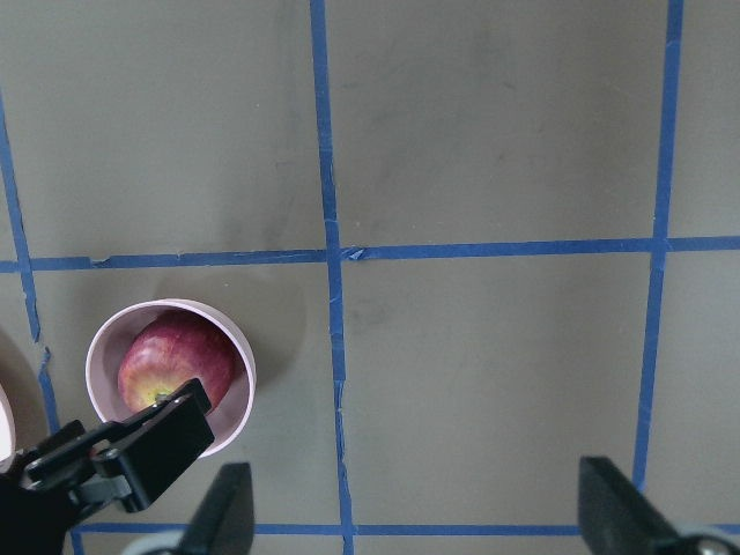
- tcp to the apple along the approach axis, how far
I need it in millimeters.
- Approx. 195 mm.
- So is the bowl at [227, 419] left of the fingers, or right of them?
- Left.
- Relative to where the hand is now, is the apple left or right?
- Left.
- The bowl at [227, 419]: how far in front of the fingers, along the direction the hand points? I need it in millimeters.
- Approx. 227 mm.
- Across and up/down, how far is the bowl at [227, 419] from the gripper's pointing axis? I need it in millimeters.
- 121 mm to the left / 69 mm down.
